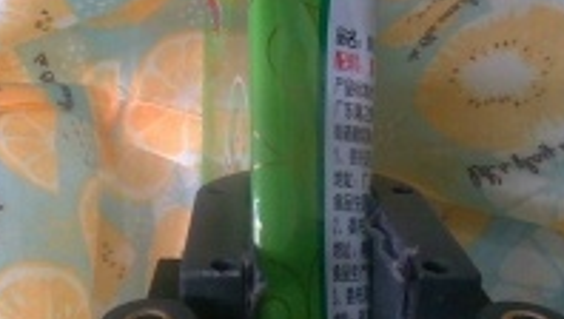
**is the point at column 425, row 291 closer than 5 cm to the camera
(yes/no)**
no

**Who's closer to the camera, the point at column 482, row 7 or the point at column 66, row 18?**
the point at column 66, row 18

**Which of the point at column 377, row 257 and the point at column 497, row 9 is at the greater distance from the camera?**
the point at column 497, row 9

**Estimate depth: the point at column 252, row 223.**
8.5 cm

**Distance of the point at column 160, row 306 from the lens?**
7.5 cm

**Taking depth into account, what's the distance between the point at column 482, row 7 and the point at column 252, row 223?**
14.0 cm

